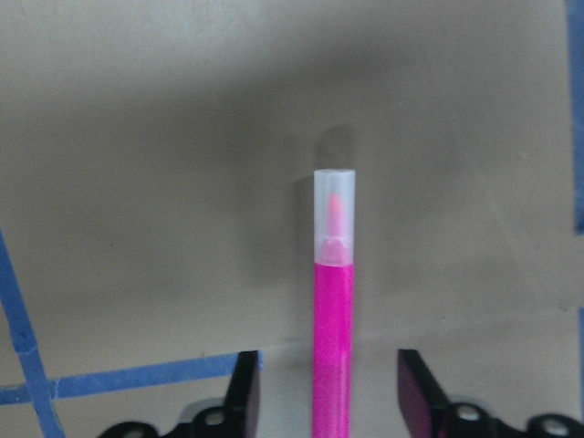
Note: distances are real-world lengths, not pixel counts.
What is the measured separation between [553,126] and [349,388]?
13.5cm

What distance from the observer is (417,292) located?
7.01 inches

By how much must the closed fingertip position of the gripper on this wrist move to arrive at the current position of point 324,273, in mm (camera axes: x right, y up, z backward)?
(0, 36, -9)

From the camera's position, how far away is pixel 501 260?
0.571ft

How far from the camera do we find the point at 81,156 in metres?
0.172

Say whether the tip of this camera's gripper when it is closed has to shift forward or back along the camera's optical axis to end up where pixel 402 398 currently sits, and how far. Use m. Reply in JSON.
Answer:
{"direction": "back", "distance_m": 0.020}

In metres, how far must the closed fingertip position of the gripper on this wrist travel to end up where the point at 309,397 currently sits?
0.037

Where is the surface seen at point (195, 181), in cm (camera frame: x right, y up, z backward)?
(-4.0, 1.6, -17.2)

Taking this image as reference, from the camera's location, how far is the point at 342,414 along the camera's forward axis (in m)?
0.182

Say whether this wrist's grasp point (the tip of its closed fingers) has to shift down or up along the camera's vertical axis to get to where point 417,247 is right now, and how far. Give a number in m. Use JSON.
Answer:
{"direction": "up", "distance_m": 0.046}

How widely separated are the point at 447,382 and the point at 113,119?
179 mm

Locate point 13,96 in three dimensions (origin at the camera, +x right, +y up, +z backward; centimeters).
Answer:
(-11.2, 5.0, -16.8)

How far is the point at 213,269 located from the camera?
17.9cm

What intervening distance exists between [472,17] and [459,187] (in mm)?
63

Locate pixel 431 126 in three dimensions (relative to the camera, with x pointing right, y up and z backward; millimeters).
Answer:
(53, 37, -165)

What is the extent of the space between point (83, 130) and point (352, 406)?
0.538ft

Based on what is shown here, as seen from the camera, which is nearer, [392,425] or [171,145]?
[171,145]

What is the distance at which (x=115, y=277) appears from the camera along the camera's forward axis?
0.596 ft

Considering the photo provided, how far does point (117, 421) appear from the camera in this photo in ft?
0.640

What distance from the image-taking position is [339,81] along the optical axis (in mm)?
163

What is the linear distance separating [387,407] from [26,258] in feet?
0.560

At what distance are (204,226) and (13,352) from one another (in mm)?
107

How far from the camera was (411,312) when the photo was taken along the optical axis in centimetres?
18.0

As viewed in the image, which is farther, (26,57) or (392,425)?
(392,425)

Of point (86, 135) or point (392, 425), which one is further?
point (392, 425)
